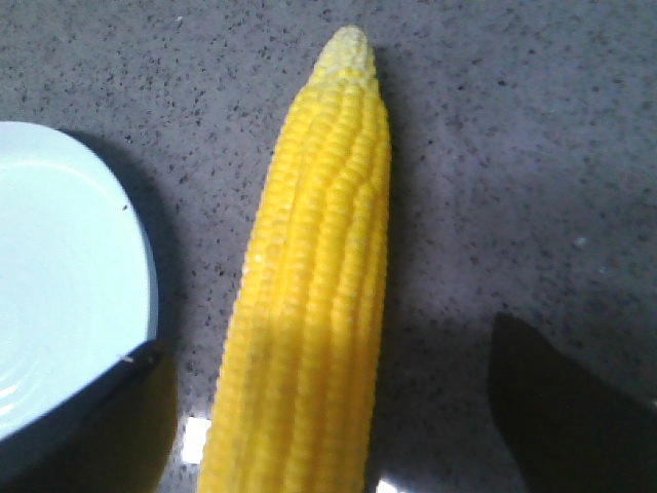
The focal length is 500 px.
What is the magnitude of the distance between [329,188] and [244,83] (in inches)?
3.88

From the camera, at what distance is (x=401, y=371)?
18.5cm

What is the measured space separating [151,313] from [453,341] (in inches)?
4.62

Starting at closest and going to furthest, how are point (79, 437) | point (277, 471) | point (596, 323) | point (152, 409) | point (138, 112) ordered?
point (79, 437)
point (152, 409)
point (277, 471)
point (596, 323)
point (138, 112)

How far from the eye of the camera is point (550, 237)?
7.27 inches

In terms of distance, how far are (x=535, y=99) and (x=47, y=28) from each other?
25.2 centimetres

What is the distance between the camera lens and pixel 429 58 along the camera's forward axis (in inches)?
8.48

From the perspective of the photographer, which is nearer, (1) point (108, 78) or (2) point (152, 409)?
(2) point (152, 409)

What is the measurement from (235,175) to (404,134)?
76mm

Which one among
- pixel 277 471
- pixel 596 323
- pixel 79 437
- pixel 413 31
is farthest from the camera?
pixel 413 31

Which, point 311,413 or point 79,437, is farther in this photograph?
point 311,413

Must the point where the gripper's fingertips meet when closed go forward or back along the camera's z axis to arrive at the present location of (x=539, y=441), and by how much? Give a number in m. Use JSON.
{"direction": "back", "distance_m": 0.022}

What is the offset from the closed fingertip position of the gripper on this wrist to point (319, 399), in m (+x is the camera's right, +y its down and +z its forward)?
(-0.005, 0.016, 0.030)

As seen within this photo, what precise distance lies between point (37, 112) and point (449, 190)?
0.211 m

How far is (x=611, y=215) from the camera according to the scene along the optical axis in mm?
182

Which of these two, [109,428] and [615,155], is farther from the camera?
[615,155]

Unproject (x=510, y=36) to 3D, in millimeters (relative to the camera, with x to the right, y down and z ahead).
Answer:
(76, -81, 209)

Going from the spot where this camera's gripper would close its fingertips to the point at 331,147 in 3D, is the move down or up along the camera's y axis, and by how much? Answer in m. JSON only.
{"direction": "up", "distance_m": 0.061}

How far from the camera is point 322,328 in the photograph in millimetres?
151

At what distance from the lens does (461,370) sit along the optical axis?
18.0cm

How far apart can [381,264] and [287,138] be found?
0.054m

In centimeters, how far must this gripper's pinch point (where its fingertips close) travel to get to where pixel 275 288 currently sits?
4.6

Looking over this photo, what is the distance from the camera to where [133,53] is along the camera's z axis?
256 mm

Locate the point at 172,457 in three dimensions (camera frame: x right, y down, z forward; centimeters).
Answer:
(-5.9, 8.6, 19.8)

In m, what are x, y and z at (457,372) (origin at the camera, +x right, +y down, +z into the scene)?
(0.047, 0.049, 0.180)

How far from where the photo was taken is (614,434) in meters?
0.073

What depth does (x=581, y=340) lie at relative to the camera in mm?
174
